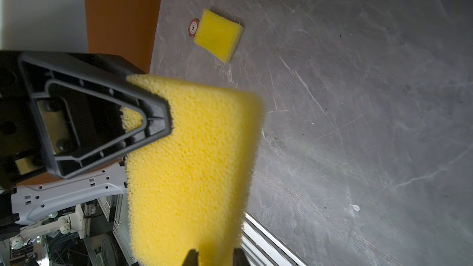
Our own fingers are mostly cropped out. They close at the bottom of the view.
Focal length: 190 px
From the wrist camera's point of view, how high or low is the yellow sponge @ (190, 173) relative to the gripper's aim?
up: 3.6 centimeters

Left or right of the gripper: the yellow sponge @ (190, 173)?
left

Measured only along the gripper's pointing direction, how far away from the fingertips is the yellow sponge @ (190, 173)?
1.6 centimeters

